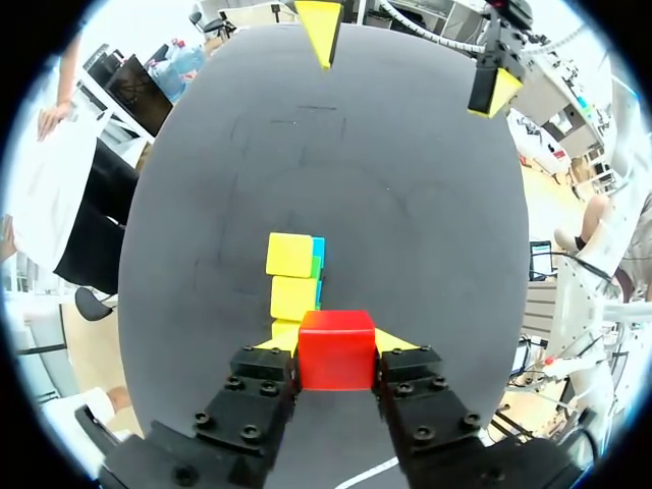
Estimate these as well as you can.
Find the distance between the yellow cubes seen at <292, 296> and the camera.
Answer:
about 14.8 centimeters
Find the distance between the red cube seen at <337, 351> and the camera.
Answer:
about 8.2 centimeters
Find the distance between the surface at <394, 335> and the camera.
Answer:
about 23.1 centimeters
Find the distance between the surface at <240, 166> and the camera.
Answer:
about 24.9 centimeters
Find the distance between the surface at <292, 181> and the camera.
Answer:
about 24.9 centimeters
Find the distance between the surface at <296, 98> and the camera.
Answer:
about 26.7 centimeters
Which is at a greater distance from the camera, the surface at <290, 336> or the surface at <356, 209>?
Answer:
the surface at <356, 209>
